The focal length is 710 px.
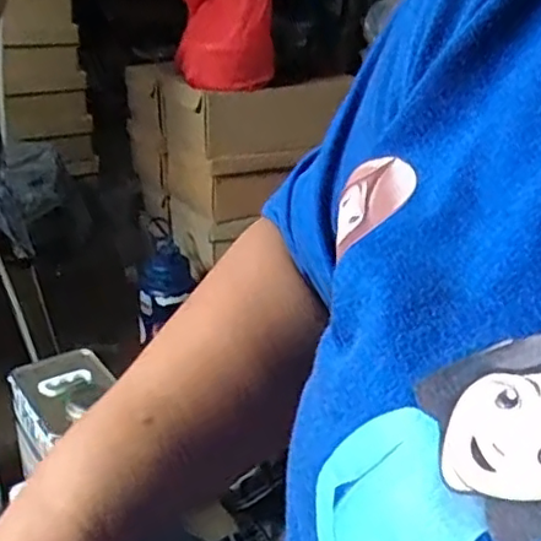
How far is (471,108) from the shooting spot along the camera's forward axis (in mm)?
205

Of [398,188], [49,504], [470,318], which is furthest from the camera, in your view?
[49,504]

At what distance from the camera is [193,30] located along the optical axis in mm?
1116

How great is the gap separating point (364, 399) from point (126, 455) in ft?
0.44

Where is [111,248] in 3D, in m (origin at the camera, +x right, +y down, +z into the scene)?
(-0.372, -0.052, 1.659)

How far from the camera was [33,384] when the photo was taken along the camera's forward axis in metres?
0.88

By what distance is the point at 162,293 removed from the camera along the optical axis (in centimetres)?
107.4

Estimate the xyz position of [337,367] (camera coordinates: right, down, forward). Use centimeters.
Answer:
(1.8, 2.6, 19.1)

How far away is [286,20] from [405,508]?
1047 mm

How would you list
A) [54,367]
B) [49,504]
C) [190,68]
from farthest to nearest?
1. [190,68]
2. [54,367]
3. [49,504]

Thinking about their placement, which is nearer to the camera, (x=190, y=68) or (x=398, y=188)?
(x=398, y=188)

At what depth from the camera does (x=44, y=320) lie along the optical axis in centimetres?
117.2

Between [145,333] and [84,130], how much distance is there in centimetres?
107.8

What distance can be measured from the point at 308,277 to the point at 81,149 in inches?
71.31

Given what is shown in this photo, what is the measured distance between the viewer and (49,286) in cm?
159.4

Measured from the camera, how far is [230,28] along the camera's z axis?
3.485 ft

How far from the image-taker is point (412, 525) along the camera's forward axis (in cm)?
15.0

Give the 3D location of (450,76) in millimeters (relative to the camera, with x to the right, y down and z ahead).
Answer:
(52, -56, 204)

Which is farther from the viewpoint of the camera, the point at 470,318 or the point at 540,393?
the point at 470,318

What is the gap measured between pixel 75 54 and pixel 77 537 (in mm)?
1709

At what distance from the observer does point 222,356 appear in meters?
0.31

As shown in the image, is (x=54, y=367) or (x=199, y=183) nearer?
(x=54, y=367)

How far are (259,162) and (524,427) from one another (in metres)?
1.02
